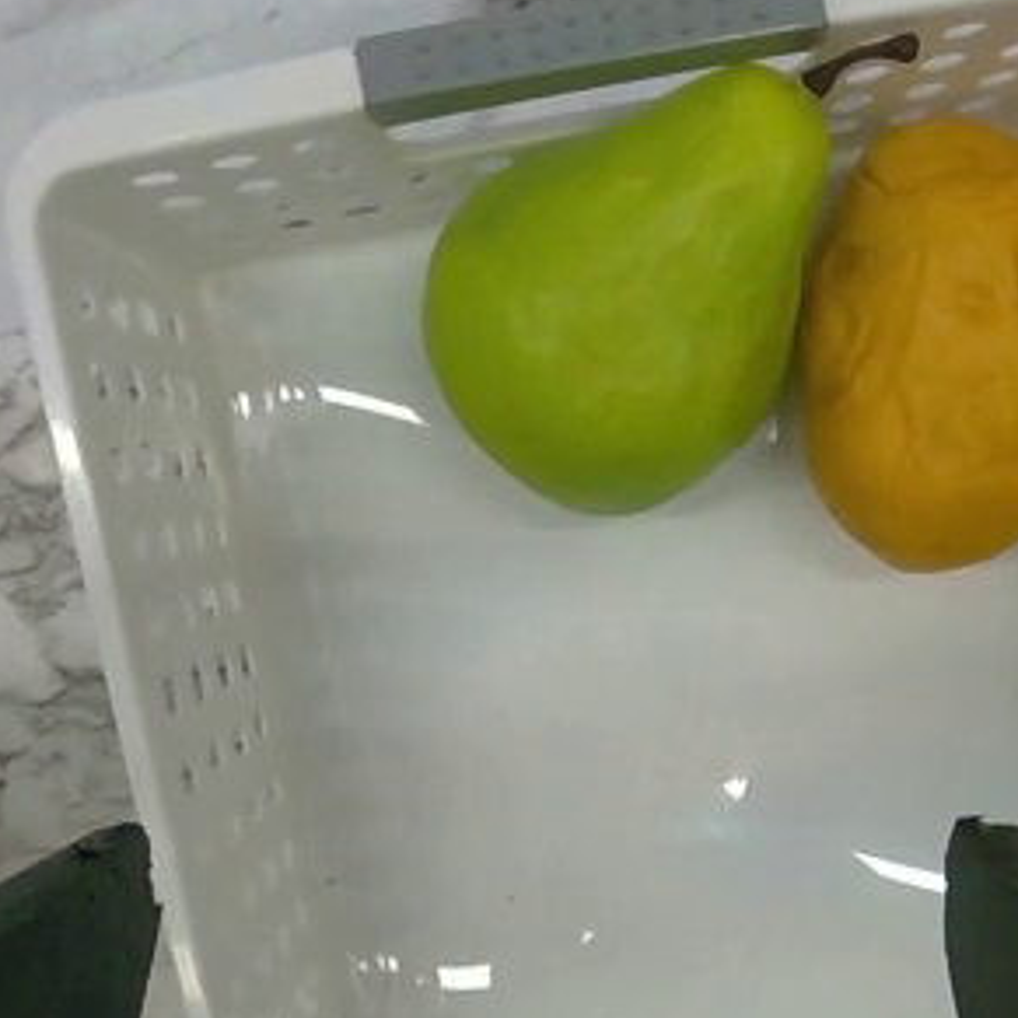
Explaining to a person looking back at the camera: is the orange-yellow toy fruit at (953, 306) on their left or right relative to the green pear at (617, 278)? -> Left.
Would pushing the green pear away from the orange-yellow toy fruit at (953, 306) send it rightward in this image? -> No.
